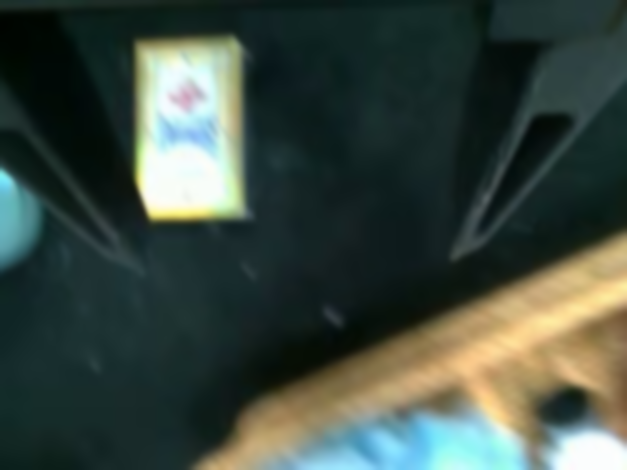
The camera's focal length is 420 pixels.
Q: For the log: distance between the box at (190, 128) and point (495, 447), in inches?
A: 9
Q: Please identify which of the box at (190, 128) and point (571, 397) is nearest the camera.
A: point (571, 397)
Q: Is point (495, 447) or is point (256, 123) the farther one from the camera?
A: point (256, 123)
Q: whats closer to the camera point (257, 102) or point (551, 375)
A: point (551, 375)
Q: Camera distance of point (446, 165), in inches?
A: 9
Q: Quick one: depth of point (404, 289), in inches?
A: 9
